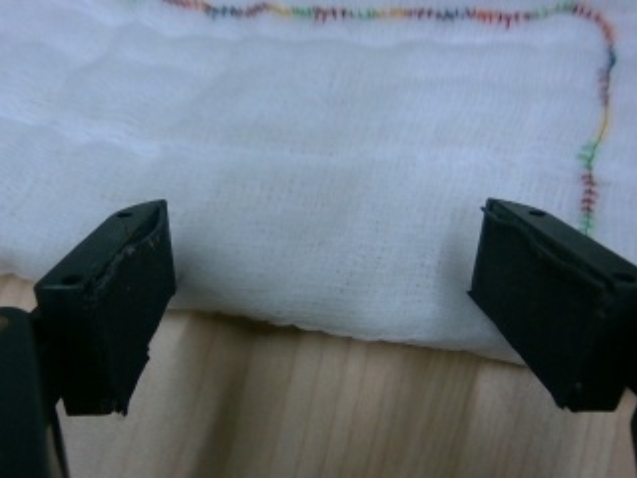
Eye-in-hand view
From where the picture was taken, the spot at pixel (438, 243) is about 0.10 metres away.
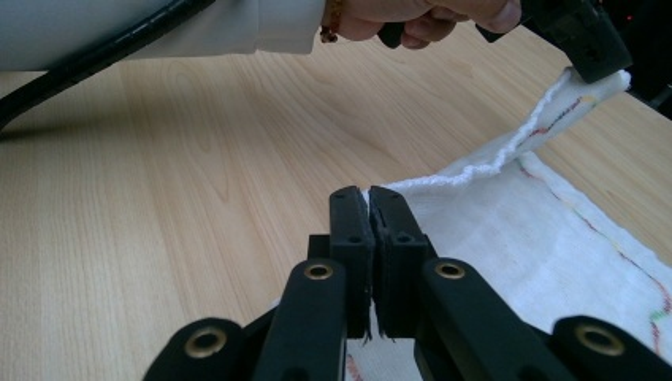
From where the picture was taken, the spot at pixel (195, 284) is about 0.19 metres away.
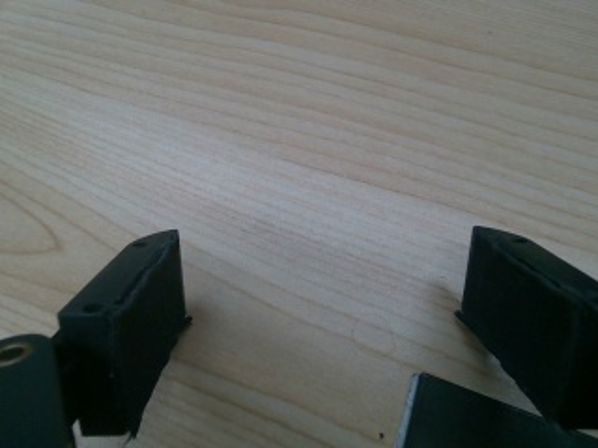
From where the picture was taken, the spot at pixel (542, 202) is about 0.12 metres away.
